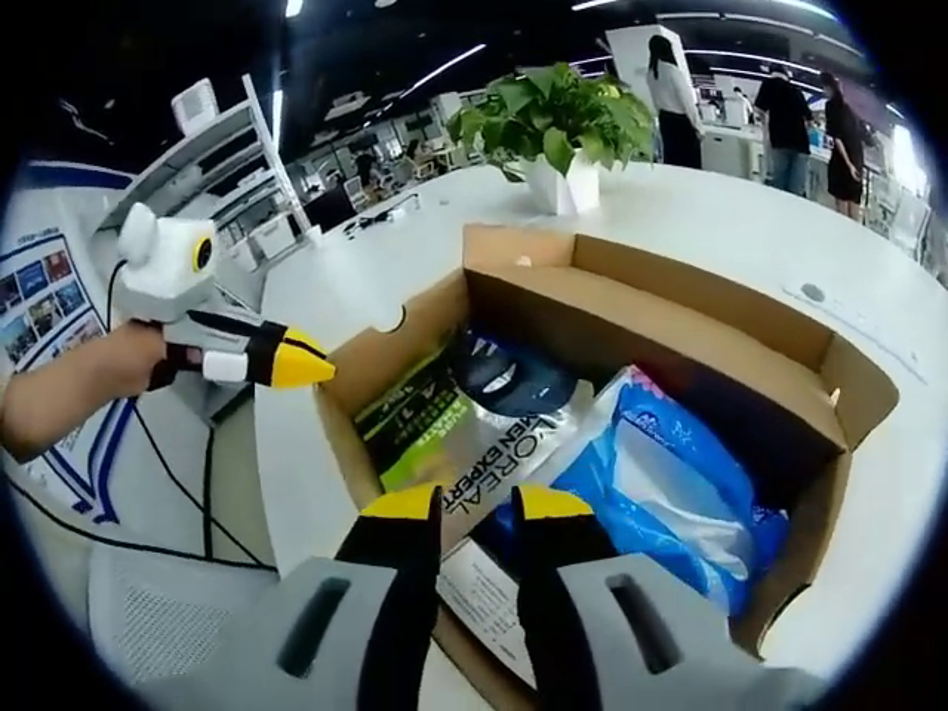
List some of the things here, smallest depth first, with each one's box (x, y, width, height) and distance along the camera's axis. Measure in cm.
- blue plastic package: [536, 366, 252, 249]; 9.7 cm
- green black package: [356, 330, 236, 188]; 17.2 cm
- green potted plant: [447, 64, 206, 151]; 36.1 cm

